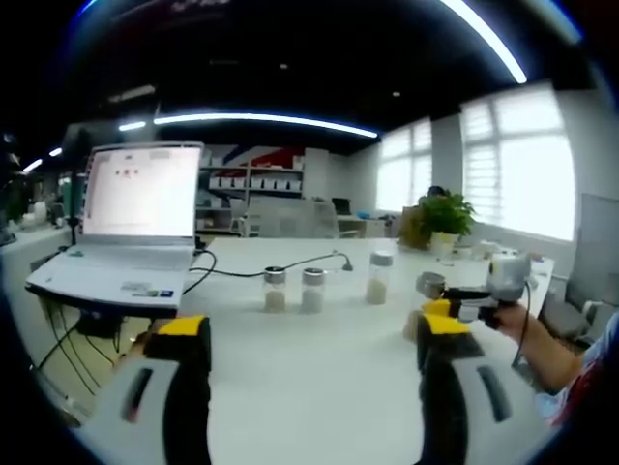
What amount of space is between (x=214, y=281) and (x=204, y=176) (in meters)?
4.076

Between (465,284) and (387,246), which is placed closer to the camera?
(465,284)

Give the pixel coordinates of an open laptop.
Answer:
(136,218)

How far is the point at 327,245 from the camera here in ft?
3.711

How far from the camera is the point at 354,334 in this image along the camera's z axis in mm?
336

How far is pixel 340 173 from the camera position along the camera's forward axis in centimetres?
541.9

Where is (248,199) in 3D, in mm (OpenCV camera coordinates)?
(-1676, -777, 4849)

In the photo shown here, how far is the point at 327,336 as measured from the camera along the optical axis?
1.080 ft

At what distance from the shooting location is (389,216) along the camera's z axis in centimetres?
379.4

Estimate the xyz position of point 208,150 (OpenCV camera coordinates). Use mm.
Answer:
(-2745, -2045, 4414)

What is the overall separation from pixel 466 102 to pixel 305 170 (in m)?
4.134

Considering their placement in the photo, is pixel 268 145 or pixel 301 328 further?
pixel 268 145

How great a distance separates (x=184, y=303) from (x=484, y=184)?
300.7cm

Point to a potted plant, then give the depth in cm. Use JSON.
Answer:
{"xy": [445, 218], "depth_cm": 92.3}

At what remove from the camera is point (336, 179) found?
5.391m

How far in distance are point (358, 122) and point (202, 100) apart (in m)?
3.356

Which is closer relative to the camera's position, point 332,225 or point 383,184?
point 332,225

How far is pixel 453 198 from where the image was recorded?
0.921 metres

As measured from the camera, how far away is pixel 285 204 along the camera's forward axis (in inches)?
64.69
